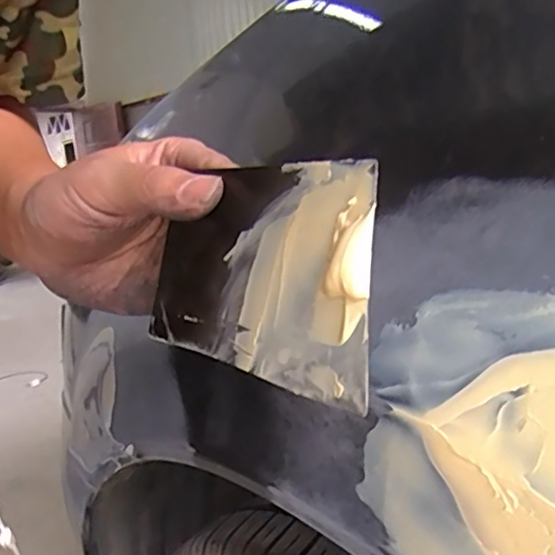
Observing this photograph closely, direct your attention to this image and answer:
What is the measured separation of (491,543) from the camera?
224 millimetres

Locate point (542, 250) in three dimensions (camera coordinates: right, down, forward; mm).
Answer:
(102, -11, 227)

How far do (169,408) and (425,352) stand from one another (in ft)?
0.741

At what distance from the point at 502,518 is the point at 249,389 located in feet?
0.496

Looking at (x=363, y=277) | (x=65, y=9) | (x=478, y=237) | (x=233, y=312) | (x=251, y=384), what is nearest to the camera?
(x=363, y=277)

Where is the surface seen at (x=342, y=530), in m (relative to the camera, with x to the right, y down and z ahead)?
(0.032, 0.125, 0.289)

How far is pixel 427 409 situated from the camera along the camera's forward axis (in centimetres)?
24.1

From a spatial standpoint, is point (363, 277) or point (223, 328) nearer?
point (363, 277)

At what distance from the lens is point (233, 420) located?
350mm

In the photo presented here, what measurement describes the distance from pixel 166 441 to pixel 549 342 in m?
0.292

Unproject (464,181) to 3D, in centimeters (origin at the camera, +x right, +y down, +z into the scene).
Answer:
(8.3, -4.2, 26.1)

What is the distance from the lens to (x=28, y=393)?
2559 mm

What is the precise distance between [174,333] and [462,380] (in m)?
0.121

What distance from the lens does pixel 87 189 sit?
240 mm

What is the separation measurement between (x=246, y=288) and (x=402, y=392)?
0.086m

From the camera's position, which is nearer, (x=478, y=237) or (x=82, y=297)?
(x=478, y=237)

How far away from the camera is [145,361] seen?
448mm

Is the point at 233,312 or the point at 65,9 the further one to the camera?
the point at 65,9

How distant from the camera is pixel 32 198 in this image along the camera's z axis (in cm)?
26.0

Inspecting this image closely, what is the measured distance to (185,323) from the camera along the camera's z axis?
0.247 metres

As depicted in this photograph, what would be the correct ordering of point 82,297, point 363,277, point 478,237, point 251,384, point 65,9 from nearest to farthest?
point 363,277 → point 478,237 → point 82,297 → point 251,384 → point 65,9

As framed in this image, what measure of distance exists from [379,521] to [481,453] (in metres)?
0.069

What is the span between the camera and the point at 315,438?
0.965 ft
